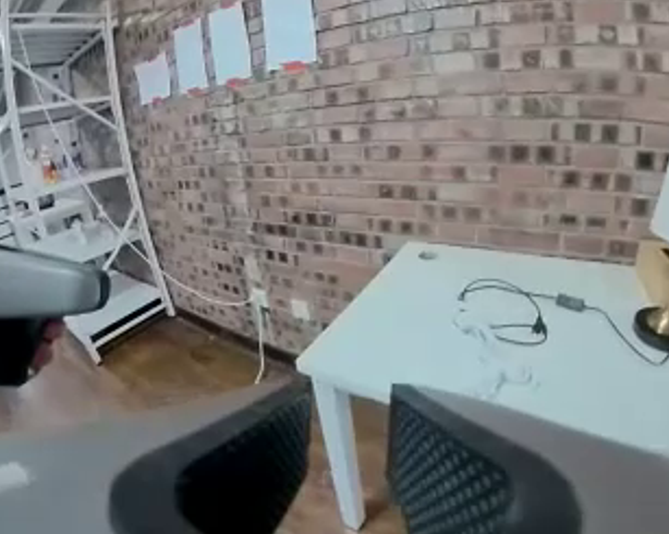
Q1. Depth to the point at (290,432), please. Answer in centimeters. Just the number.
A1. 10.2

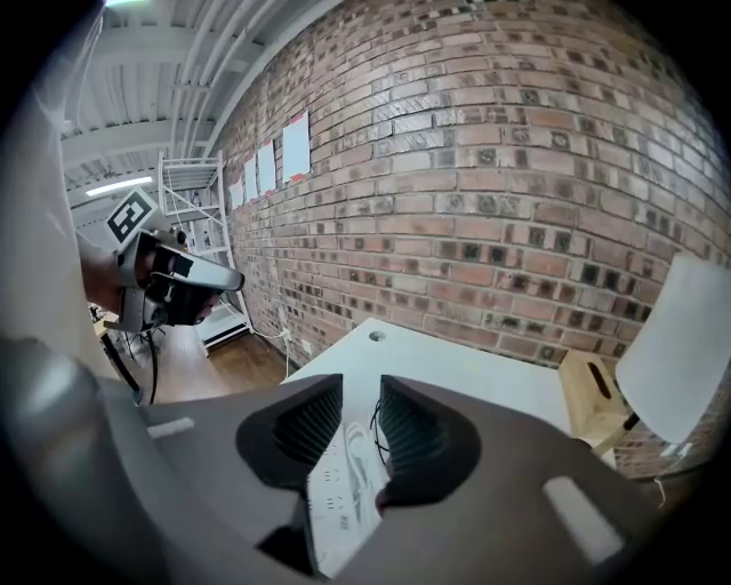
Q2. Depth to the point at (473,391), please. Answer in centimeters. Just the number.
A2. 33.4

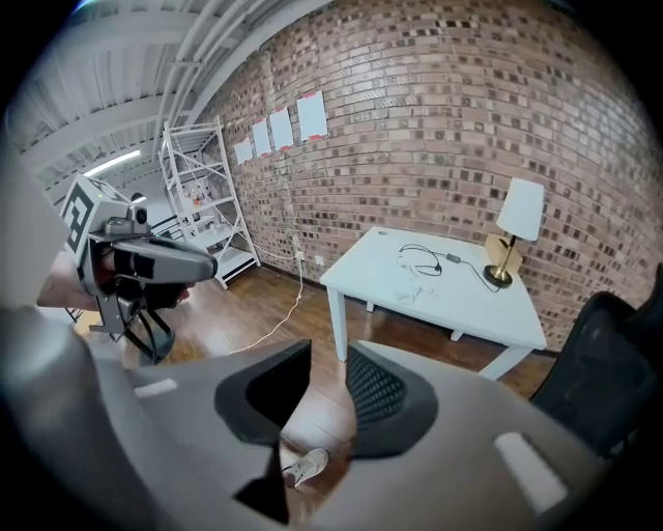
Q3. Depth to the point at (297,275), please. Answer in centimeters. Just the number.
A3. 176.1

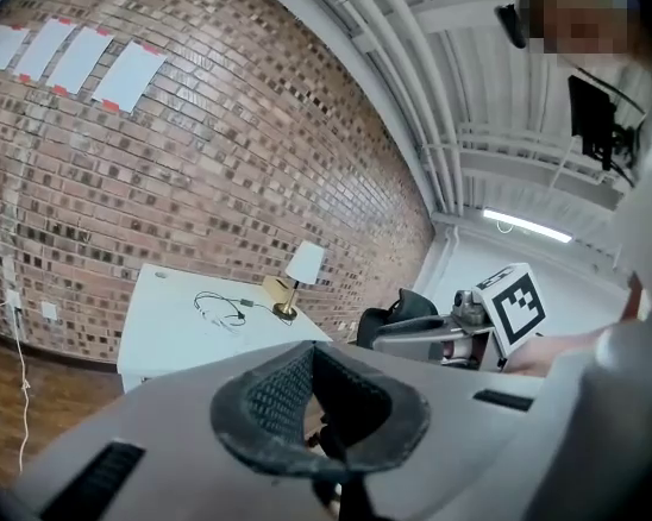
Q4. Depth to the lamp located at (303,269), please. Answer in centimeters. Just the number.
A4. 80.8

